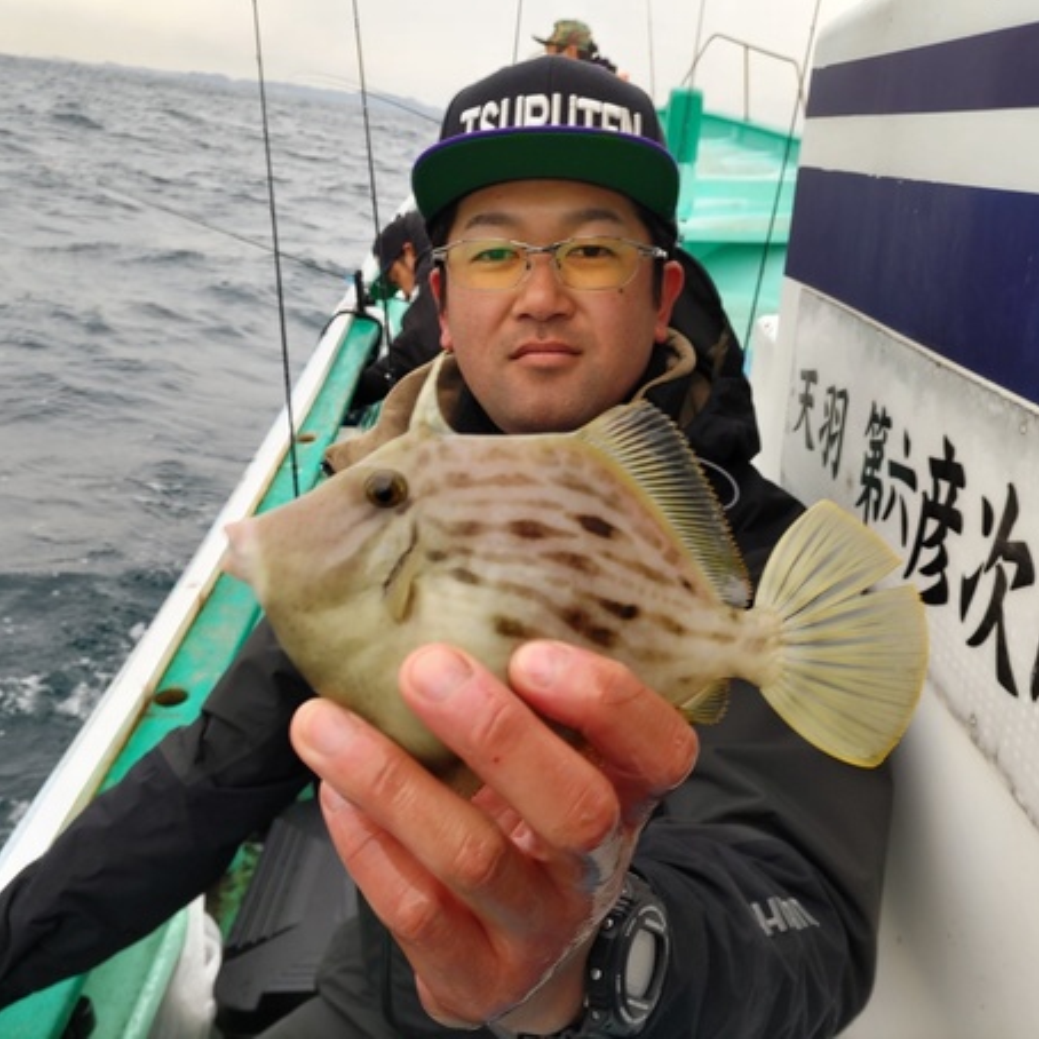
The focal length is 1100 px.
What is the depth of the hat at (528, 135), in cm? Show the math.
Edges: (411, 173), (679, 173)
Real size ≈ 19.3 cm
Apparent size = 679 − 411 = 268 px
Depth = focal length × real size / apparent size = 1100 × 19.3 / 268 = 79.2 cm
